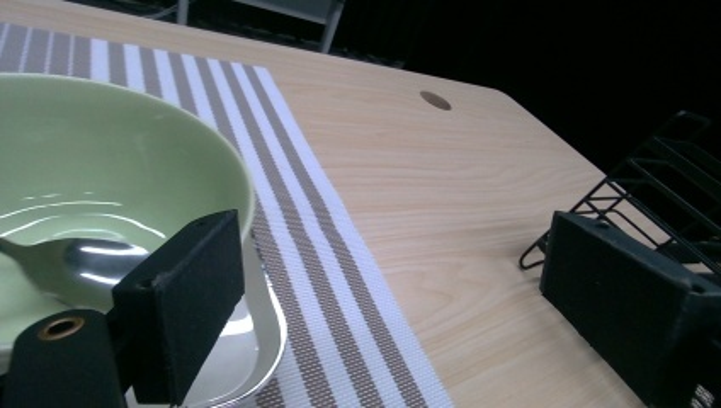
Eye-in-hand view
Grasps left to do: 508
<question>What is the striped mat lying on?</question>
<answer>The striped mat is lying on the wooden table.</answer>
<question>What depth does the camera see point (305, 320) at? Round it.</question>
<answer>Approximately 19 cm.</answer>
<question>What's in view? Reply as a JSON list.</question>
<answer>["green bowl", "spoon", "metal tray", "striped placemat", "wooden table", "black wire rack", "gripper fingers"]</answer>
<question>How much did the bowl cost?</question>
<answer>Can't tell from the photo.</answer>
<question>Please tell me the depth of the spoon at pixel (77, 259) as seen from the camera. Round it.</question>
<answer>Approximately 14 cm.</answer>
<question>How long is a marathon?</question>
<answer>About 42.2 km</answer>
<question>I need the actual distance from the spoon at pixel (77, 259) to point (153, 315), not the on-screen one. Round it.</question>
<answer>Approximately 11 cm.</answer>
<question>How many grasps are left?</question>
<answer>508 grasps</answer>
